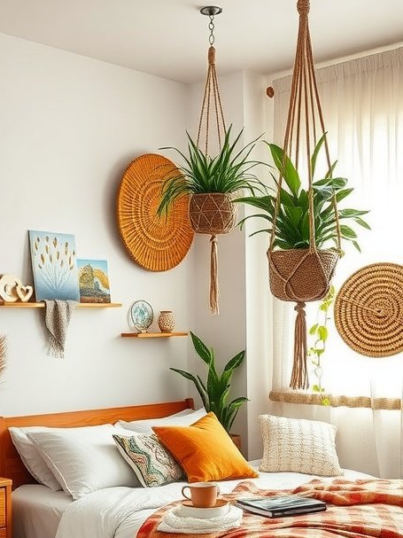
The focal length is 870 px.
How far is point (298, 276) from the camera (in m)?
2.94
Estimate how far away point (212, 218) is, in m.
3.97
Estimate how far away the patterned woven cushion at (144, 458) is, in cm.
406.2
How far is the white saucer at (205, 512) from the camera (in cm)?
305.2
